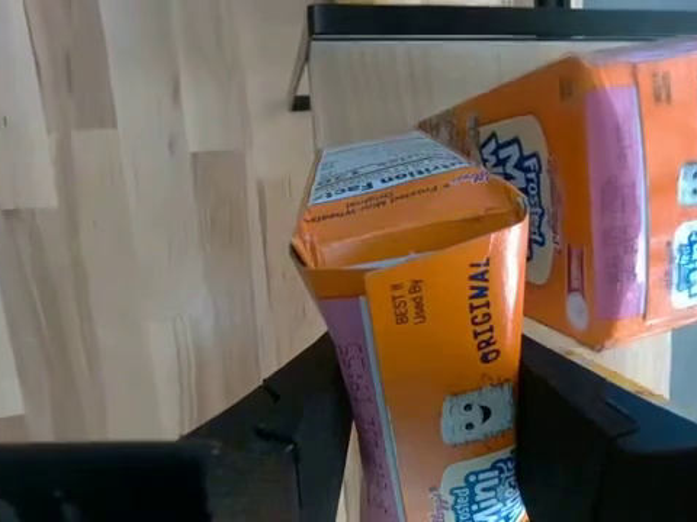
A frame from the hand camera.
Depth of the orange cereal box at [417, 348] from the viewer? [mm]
73 mm
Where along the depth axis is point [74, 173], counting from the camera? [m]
0.332 m
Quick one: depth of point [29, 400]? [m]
0.348 m
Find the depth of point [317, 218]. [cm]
8.0 cm
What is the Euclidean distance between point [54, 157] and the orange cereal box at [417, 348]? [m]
0.340 m
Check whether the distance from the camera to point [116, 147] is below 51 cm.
yes
